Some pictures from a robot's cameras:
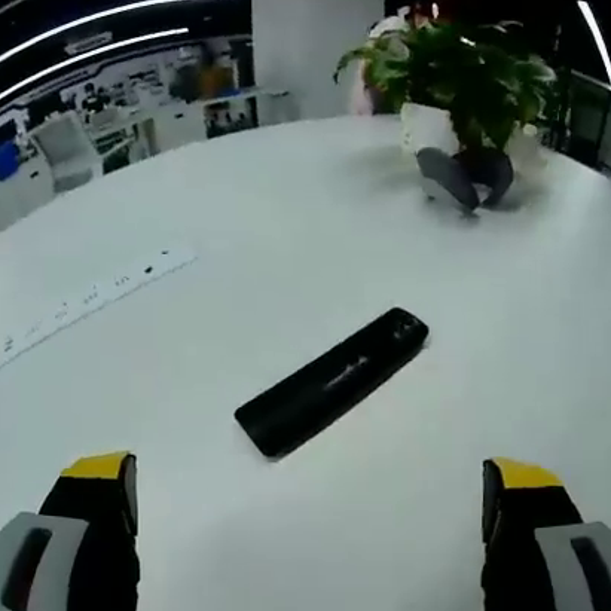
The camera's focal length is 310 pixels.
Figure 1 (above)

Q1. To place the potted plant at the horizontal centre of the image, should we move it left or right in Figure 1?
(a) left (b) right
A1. a

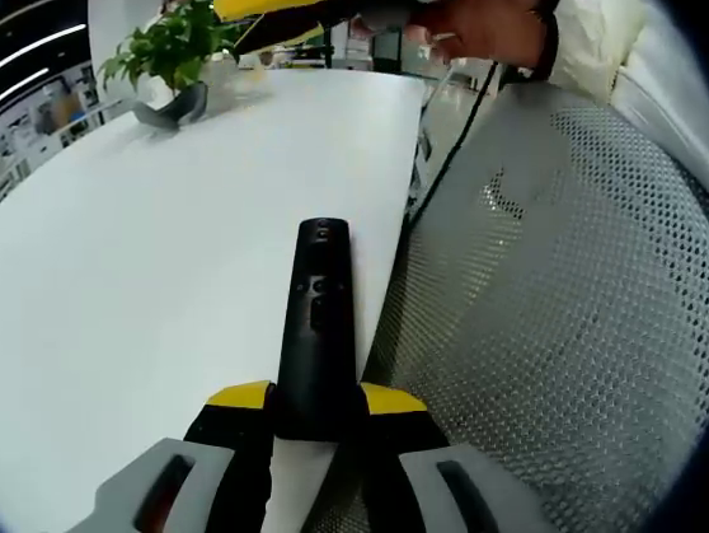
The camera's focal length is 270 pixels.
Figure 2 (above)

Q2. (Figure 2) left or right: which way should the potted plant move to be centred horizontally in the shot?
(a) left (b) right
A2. b

